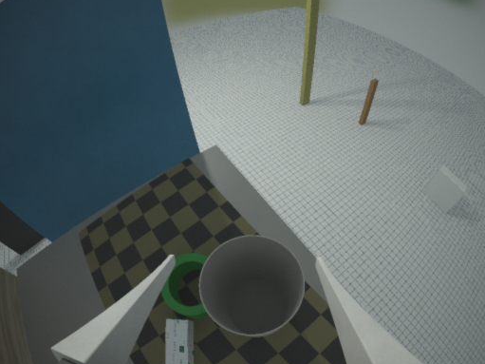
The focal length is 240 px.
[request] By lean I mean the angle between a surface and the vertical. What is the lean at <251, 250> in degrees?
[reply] 0°
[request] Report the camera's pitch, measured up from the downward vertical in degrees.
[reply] 38°
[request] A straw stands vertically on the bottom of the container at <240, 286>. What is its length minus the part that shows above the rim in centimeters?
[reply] 17.8 cm
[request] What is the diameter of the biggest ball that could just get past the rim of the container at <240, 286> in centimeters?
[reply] 10.2 cm
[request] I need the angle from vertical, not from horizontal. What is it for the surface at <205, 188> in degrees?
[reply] 90°
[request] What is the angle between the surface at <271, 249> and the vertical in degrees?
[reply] 0°
